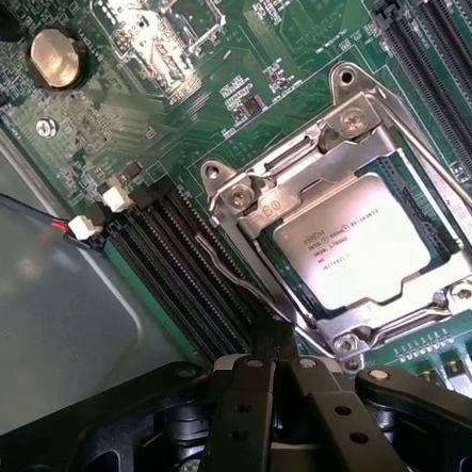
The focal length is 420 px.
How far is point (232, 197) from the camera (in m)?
0.151
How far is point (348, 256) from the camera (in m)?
0.147
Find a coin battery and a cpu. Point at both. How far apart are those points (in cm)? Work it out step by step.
Coin battery: pixel (58, 58), depth ~ 15.1 cm
Cpu: pixel (363, 250), depth ~ 14.5 cm
Offset in the image plane ~ 12.9 cm
Depth offset = 15.1 - 14.5 = 0.6 cm
Distance = sqrt(offset in the image plane**2 + depth offset**2) = sqrt(12.9**2 + 0.6**2) = 12.9 cm
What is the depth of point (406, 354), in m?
0.163
